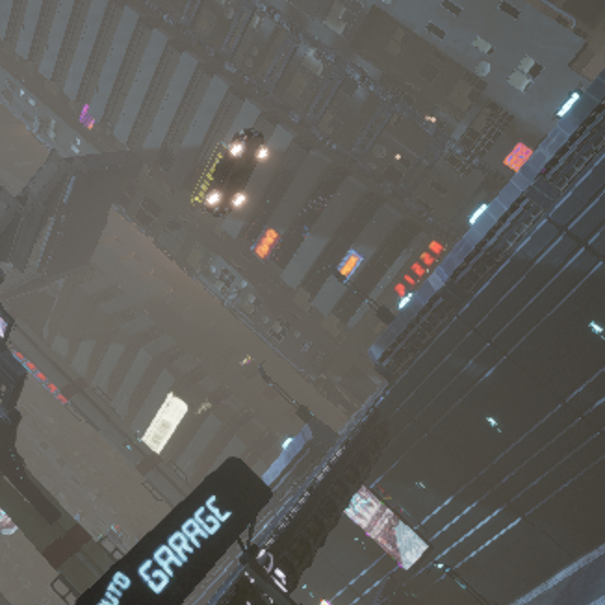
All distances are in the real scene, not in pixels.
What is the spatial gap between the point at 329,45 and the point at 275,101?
5092 millimetres

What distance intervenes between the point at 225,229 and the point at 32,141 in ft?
132

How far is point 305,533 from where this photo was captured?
76.6ft

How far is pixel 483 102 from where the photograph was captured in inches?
1459

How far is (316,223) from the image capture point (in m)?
41.0

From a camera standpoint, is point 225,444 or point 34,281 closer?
point 34,281

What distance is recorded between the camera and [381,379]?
43.6 metres

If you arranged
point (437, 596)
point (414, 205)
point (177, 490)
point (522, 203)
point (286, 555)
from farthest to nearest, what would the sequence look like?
1. point (177, 490)
2. point (414, 205)
3. point (437, 596)
4. point (522, 203)
5. point (286, 555)

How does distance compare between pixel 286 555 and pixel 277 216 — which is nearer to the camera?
pixel 286 555

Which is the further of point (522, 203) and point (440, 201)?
point (440, 201)

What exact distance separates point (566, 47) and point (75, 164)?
107ft

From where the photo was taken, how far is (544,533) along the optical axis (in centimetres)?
3020

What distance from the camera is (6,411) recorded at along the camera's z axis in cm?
2752

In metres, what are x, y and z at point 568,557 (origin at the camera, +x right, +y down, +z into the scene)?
(12.92, 12.47, 29.99)

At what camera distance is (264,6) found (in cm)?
3891

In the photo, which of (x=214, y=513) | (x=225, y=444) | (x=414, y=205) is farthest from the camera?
(x=225, y=444)

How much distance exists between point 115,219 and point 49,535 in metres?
45.7

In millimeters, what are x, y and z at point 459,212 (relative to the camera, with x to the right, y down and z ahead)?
(9692, -5644, 37794)

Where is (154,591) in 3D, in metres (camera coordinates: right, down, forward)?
(-4.10, 7.95, 16.19)

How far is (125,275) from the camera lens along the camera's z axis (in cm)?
6110

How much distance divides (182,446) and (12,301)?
21276 millimetres

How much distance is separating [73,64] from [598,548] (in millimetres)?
47600

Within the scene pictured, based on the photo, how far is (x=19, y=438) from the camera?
73030 mm
